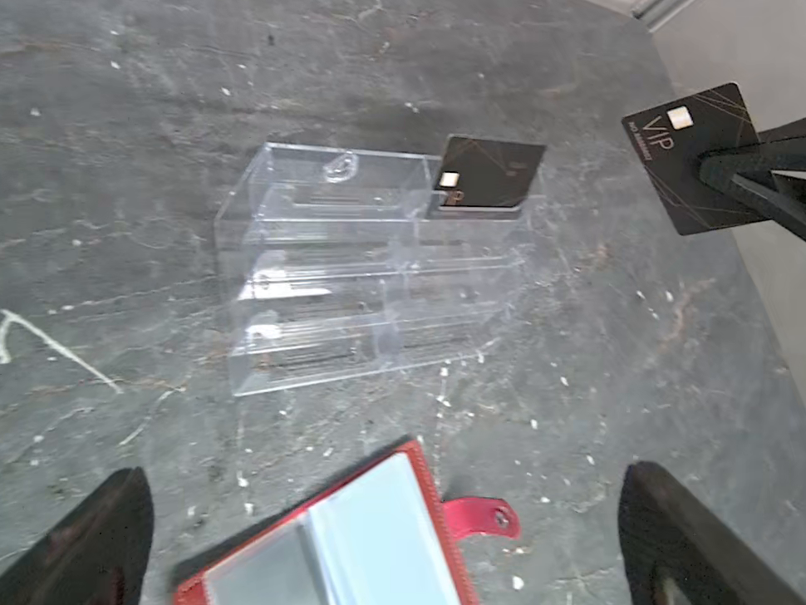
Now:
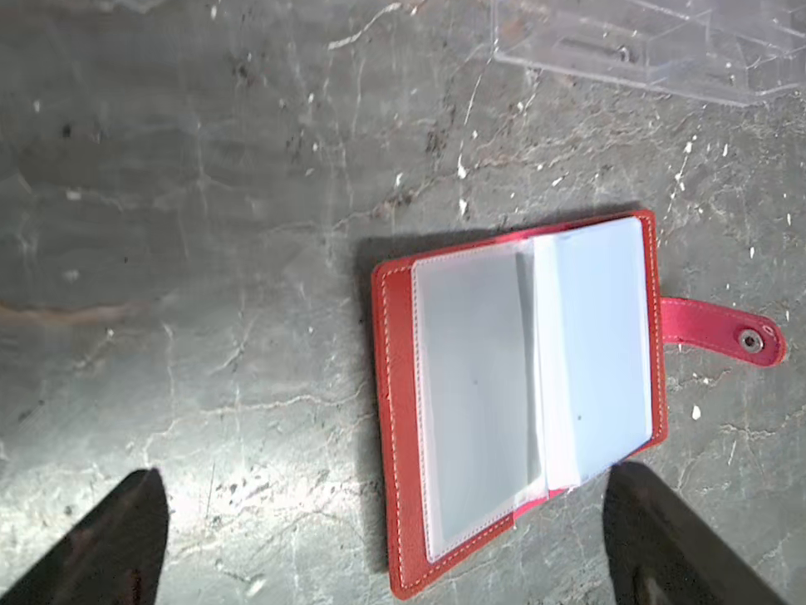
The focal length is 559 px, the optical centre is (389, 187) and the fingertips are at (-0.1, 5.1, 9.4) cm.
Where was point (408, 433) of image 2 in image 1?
out of view
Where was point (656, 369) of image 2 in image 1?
[456, 564]
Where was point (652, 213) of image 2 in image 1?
[419, 439]
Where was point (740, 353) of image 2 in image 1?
[502, 531]
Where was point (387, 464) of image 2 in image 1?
out of view
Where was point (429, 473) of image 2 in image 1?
out of view
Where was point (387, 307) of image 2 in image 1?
out of view
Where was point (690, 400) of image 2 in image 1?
[508, 574]
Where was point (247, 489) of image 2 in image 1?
out of view
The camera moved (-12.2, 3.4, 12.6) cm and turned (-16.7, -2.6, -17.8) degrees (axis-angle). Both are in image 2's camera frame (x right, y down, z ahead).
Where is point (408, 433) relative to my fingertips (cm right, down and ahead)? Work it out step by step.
Match in image 1: out of view, so can't triangulate
Estimated depth ≈ 18.3 cm
Right of the camera ≈ 0.6 cm
Down from the camera ≈ 7.5 cm
Offset = (right, down, depth) - fingertips = (0.6, 7.5, 18.3) - (-0.1, 5.1, 9.4) = (0.7, 2.4, 8.9) cm
Between the fingers? no
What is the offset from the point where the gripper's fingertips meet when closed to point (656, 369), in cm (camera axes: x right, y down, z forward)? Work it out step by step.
Match in image 1: (456, 564)
Lens distortion: small
Without the rotation = (456, 564) rotated by (16.7, 2.6, 17.8) degrees = (391, 369)
Shift in x = 391 - 656 = -265 px
Pixels from centre = 391 - 389 = 2 px
Depth = (focal length * move right - pixels from centre * move ahead) / shift = (559 * (-12.2) - 2 * 12.6) / (-265) = (-6819.8 - 25.2) / (-265) = -6845 / (-265) = 25.8 cm
Right of the camera ≈ 12.4 cm
Down from the camera ≈ 7.9 cm
Offset = (right, down, depth) - fingertips = (12.4, 7.9, 25.8) - (-0.1, 5.1, 9.4) = (12.5, 2.8, 16.4) cm
Between the fingers? no
